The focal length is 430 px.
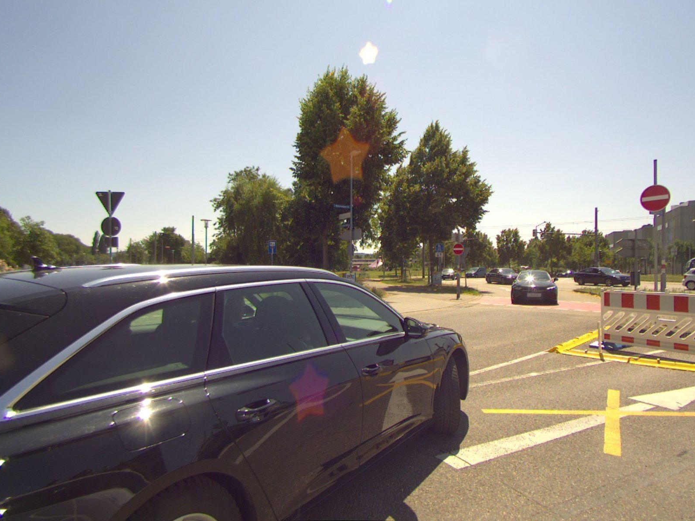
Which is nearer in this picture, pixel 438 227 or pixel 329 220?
pixel 329 220

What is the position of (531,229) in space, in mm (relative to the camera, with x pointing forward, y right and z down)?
(60119, 25698, -4116)

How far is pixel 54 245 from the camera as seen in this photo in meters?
39.9

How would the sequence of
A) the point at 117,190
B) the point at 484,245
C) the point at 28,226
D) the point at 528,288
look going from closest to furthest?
1. the point at 117,190
2. the point at 528,288
3. the point at 28,226
4. the point at 484,245

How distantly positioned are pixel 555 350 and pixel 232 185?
4148cm

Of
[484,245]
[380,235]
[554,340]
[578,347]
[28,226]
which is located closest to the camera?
[578,347]

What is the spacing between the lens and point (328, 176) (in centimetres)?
2281

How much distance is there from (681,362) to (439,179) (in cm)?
2485

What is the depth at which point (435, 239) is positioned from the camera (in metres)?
36.5

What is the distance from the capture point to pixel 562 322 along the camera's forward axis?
11.1 metres

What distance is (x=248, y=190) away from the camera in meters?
42.8

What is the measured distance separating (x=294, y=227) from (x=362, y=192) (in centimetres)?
438

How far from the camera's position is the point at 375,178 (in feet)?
83.2

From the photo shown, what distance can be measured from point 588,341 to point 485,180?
2514cm

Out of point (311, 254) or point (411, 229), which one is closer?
point (411, 229)

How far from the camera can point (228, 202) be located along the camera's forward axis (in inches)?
1741

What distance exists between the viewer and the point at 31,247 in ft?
127

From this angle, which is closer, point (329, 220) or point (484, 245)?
point (329, 220)

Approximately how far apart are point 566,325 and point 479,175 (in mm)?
23945

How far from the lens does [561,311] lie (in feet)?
46.3

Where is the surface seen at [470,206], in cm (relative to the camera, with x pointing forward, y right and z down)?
(3127, 896, -378)

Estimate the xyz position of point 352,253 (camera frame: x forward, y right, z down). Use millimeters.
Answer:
(21297, 239, -343)

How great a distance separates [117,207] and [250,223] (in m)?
29.0
